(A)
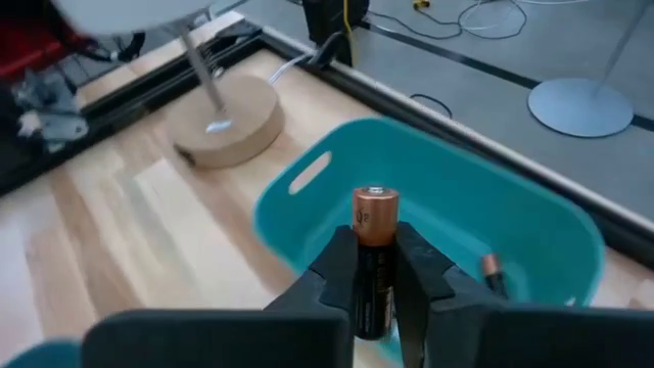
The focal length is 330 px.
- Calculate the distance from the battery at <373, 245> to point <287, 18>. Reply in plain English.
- Around 2782 millimetres.
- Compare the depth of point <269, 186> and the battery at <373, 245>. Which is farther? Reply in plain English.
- I'd go with point <269, 186>.
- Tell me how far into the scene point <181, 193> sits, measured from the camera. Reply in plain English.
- 378 millimetres.
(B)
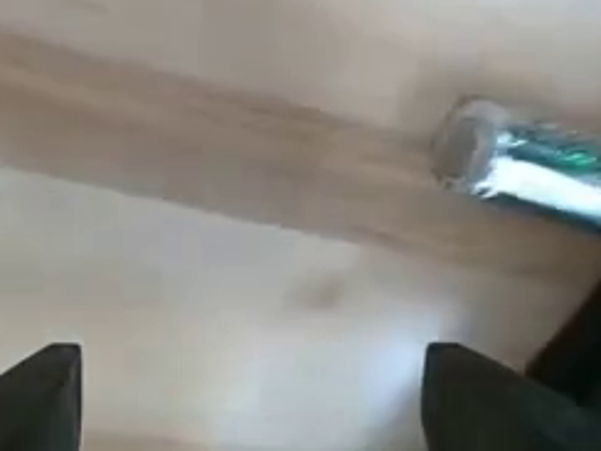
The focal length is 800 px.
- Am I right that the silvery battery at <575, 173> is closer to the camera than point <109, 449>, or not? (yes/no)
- Yes.
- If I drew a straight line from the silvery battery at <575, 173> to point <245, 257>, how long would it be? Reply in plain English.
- Around 51 millimetres.
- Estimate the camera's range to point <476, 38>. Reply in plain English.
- It's 115 millimetres away.
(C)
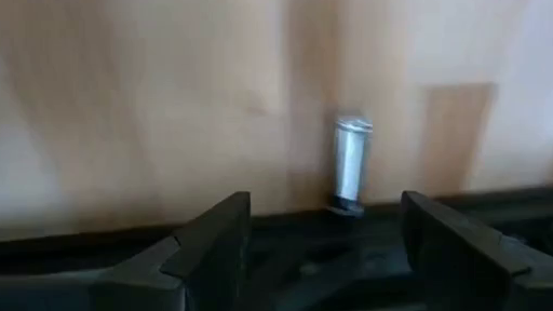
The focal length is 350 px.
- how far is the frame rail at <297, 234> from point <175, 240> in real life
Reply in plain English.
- 83 millimetres
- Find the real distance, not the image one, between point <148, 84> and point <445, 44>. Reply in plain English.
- They're about 106 millimetres apart.
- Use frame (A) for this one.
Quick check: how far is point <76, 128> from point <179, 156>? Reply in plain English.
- Just about 159 millimetres.
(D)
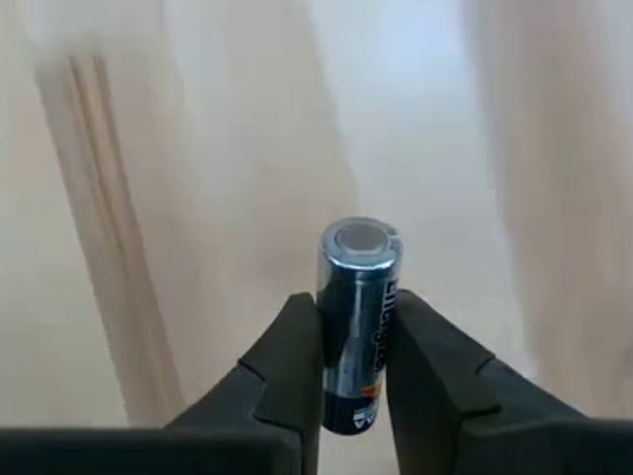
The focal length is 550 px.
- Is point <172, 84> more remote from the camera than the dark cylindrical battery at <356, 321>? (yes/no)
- Yes.
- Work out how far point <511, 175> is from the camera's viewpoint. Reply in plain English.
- Approximately 163 millimetres.
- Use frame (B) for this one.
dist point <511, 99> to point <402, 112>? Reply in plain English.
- Looks like 17 millimetres.
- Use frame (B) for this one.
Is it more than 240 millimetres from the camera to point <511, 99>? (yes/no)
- No.
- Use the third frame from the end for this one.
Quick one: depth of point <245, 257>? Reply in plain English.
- Roughly 129 millimetres from the viewpoint.
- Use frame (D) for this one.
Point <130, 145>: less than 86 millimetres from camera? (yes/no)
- No.
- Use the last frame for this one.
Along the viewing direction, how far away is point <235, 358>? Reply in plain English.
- Somewhere near 170 millimetres.
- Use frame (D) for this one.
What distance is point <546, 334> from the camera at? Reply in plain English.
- Close to 170 millimetres.
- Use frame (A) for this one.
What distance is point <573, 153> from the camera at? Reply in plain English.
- It's about 1418 millimetres away.
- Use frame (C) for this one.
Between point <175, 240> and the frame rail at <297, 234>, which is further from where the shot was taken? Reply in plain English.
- The frame rail at <297, 234> lies farther out.
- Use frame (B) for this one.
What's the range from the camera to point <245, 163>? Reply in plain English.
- About 117 millimetres from the camera.
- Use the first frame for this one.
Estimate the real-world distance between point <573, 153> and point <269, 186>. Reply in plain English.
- roughly 1605 millimetres
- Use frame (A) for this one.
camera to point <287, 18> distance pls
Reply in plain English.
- Around 2534 millimetres.
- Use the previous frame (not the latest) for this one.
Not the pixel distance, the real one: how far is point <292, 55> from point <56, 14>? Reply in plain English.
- That's roughly 73 millimetres.
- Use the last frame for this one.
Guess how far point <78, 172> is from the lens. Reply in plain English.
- 160 millimetres.
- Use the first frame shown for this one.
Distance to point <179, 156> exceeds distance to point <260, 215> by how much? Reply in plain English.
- That's about 172 millimetres.
